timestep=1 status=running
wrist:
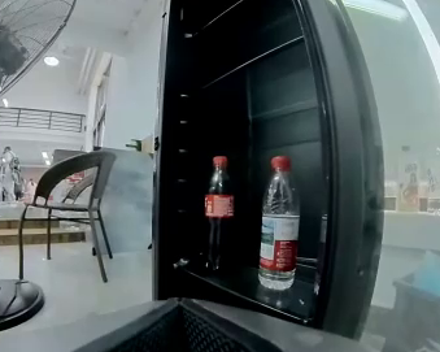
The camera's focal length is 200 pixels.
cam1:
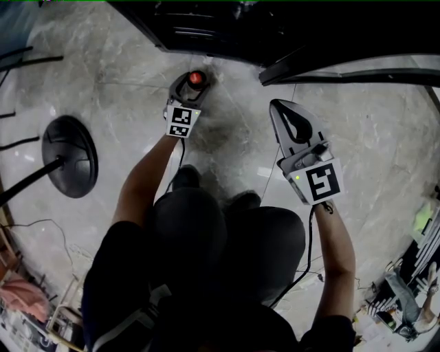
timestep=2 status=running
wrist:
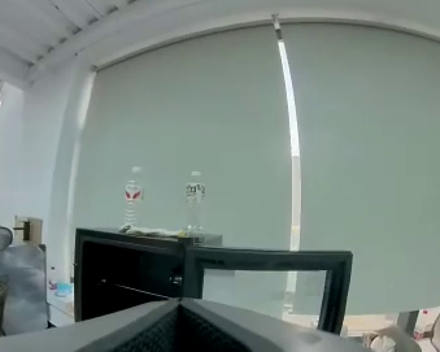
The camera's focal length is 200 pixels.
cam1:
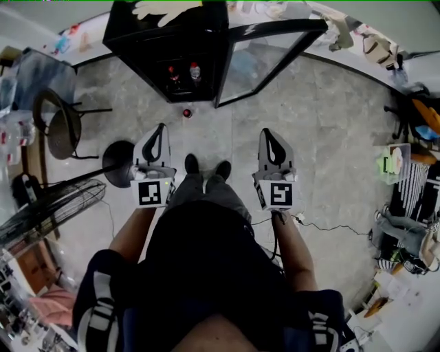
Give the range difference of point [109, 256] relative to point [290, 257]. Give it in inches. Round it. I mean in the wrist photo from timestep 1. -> 34
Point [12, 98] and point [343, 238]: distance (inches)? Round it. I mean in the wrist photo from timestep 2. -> 171
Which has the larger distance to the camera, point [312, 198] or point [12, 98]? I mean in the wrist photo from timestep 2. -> point [12, 98]
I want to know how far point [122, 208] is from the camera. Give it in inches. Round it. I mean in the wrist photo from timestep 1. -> 55
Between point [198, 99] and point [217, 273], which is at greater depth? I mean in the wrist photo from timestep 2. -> point [198, 99]
